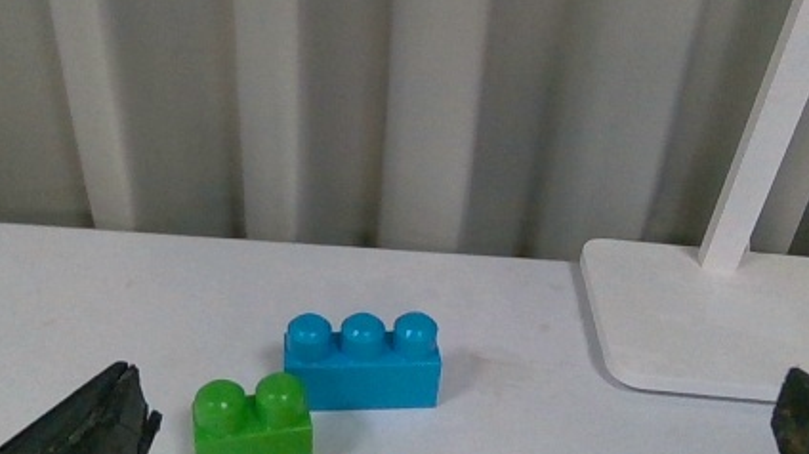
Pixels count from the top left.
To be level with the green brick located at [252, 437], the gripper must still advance 23 cm.
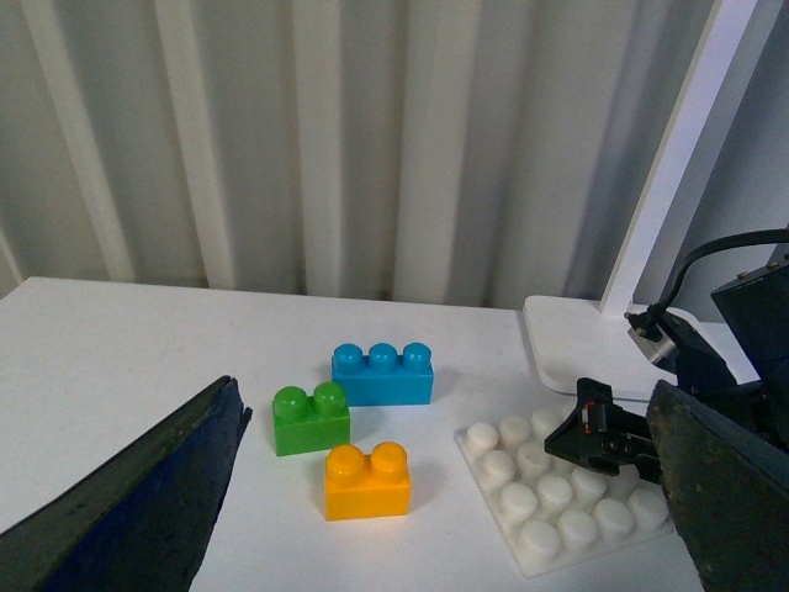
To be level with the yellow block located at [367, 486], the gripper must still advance 17 cm.
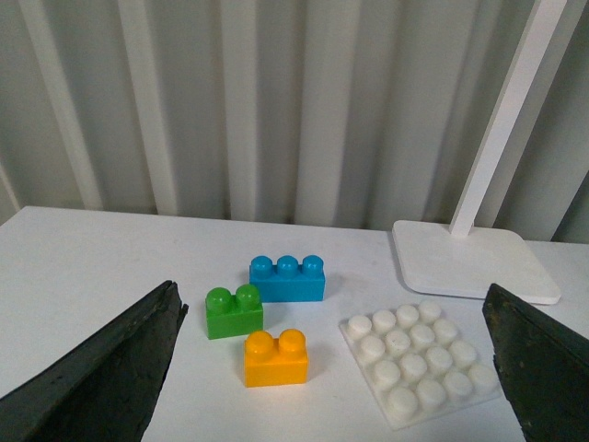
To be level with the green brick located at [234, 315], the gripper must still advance 23 cm.
